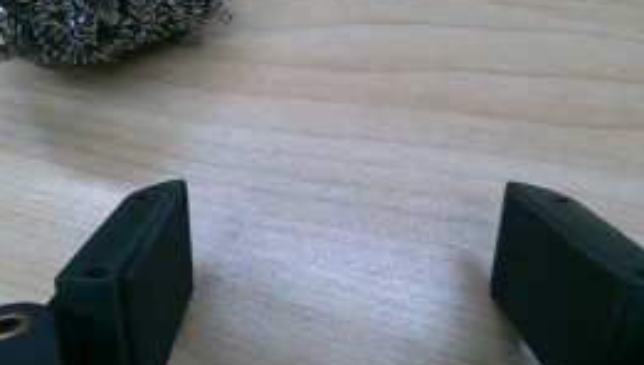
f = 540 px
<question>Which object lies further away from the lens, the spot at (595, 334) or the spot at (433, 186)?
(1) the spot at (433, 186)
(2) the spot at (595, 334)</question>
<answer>(1) the spot at (433, 186)</answer>
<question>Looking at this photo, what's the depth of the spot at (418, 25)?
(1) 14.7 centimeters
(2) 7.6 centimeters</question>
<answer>(1) 14.7 centimeters</answer>
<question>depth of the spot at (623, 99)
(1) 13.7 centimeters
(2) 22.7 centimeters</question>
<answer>(1) 13.7 centimeters</answer>
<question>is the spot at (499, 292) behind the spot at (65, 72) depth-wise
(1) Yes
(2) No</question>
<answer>(2) No</answer>
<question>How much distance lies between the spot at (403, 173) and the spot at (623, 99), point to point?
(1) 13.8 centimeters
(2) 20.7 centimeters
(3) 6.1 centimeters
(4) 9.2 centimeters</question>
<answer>(3) 6.1 centimeters</answer>
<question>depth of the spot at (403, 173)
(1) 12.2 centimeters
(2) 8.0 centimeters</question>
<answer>(1) 12.2 centimeters</answer>
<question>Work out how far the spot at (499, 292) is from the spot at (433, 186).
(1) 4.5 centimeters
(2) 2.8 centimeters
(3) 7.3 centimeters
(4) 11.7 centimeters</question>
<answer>(2) 2.8 centimeters</answer>
